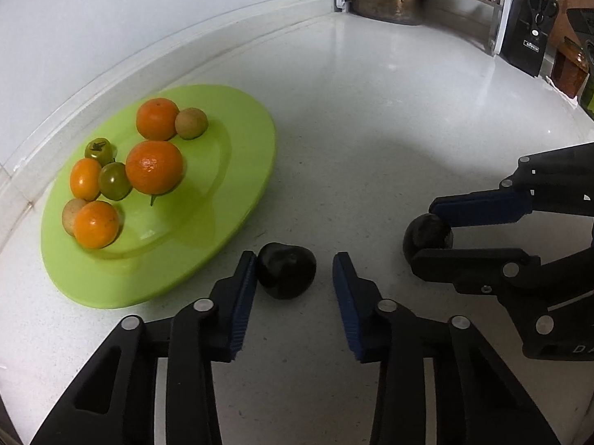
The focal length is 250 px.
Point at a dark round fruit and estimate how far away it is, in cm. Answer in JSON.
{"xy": [285, 268], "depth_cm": 10.5}
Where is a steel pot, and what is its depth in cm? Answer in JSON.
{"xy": [396, 1], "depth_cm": 39.4}
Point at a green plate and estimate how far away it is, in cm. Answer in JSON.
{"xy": [164, 241], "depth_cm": 13.0}
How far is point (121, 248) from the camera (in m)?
0.133
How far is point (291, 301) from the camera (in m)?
0.117
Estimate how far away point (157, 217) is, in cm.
14.7
